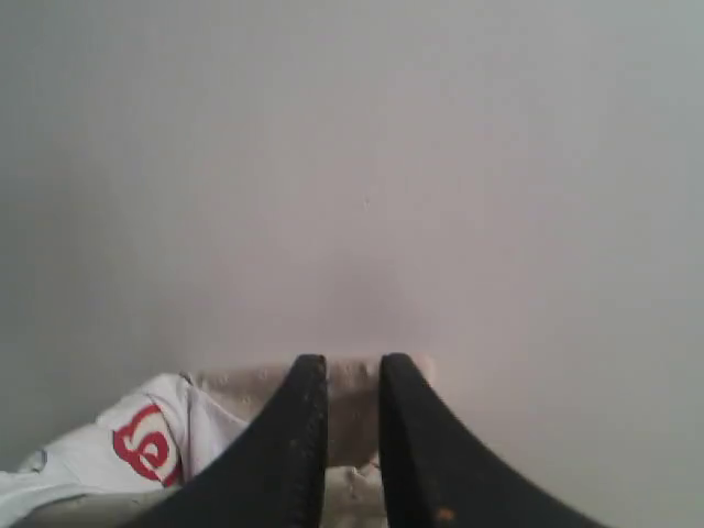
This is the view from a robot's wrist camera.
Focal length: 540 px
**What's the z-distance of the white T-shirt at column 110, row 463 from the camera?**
50.3 centimetres

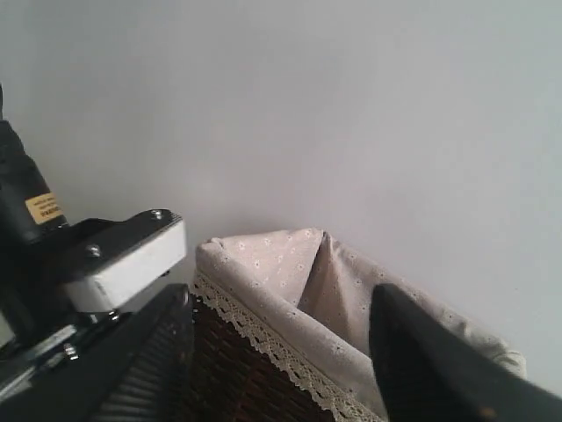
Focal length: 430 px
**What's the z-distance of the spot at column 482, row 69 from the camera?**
52.5 centimetres

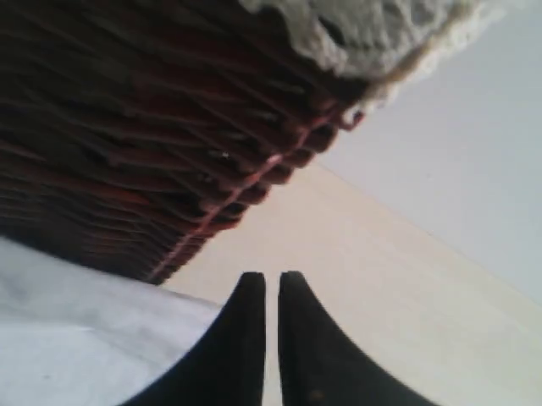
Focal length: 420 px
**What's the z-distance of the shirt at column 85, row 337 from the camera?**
31.4 centimetres

